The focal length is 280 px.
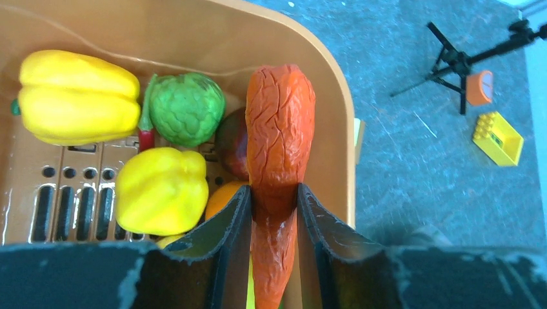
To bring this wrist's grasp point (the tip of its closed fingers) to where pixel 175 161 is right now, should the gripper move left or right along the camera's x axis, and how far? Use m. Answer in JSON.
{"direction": "left", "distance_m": 0.077}

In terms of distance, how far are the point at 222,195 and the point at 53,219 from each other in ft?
0.510

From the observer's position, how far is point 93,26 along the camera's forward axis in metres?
0.203

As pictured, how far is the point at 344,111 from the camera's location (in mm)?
215

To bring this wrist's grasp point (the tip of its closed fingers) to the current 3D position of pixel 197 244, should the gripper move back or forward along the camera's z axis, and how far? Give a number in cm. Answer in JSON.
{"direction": "back", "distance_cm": 7.7}

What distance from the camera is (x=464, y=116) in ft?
1.790

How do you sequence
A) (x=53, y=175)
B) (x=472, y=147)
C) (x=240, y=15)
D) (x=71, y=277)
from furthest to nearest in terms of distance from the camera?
(x=472, y=147), (x=53, y=175), (x=240, y=15), (x=71, y=277)

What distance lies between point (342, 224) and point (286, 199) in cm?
5.0

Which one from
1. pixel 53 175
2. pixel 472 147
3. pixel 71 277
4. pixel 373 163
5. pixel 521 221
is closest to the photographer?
pixel 71 277

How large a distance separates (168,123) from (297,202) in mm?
155

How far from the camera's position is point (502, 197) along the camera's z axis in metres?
0.573

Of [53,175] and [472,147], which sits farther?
[472,147]

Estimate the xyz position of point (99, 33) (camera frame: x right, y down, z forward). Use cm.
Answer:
(-13.7, -9.4, 21.2)

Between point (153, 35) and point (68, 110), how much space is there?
8.6 centimetres

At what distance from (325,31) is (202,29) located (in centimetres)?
26.6

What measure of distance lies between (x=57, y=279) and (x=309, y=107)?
0.115m

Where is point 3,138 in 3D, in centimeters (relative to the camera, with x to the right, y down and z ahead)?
(-23.4, -1.4, 23.6)

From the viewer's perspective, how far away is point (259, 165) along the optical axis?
13.3cm

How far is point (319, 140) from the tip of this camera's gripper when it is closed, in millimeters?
109

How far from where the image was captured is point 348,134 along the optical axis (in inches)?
8.38

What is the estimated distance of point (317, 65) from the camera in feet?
0.719

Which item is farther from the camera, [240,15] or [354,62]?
[354,62]

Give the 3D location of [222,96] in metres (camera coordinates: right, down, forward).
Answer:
(-0.052, -0.055, 0.260)

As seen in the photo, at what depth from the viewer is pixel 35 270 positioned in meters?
0.032

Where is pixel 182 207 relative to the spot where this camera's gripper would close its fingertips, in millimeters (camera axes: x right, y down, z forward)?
(-73, 23, 70)

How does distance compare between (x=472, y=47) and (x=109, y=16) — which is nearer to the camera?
(x=109, y=16)

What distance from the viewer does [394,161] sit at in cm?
45.6
